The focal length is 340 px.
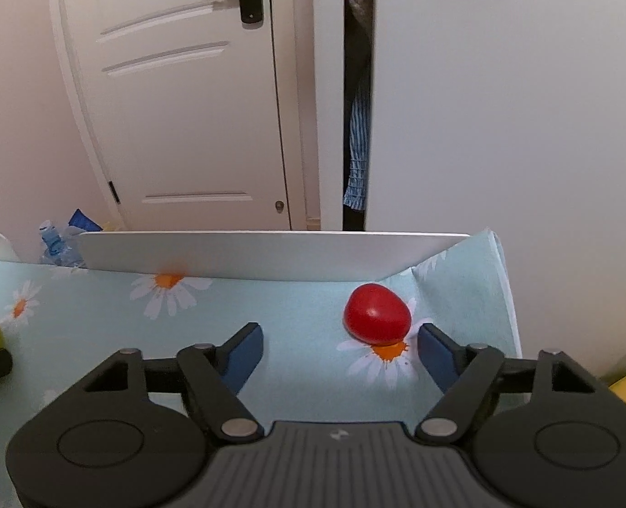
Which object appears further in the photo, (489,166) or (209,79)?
(209,79)

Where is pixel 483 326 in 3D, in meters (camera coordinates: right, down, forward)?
(0.075, 0.033, 0.134)

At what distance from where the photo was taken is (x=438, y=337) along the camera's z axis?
0.371 feet

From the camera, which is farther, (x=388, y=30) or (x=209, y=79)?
(x=209, y=79)

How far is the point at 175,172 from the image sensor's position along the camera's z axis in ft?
3.86

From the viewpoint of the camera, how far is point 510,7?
0.14 m

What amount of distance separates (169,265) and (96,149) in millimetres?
1254

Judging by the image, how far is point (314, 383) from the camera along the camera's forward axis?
163 millimetres

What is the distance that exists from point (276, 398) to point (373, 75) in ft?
0.63

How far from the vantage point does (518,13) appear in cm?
14.1

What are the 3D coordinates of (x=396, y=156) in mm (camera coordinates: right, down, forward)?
(58, -68, 226)

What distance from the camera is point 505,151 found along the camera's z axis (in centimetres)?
21.1

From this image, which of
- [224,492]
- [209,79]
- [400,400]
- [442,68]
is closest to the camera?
[224,492]

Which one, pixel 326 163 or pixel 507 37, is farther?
pixel 326 163

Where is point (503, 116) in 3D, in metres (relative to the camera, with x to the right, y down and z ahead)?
(0.129, -0.095, 0.193)

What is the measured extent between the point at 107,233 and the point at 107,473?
19.7 centimetres

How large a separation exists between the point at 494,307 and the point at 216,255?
15.5 centimetres

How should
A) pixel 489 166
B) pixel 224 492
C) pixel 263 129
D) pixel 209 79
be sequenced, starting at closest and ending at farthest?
pixel 224 492 < pixel 489 166 < pixel 209 79 < pixel 263 129

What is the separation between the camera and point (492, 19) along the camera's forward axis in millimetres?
149

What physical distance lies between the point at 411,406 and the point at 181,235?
0.523 feet

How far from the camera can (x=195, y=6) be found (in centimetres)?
75.1

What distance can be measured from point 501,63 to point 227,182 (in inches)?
44.21

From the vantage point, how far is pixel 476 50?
16.5 cm
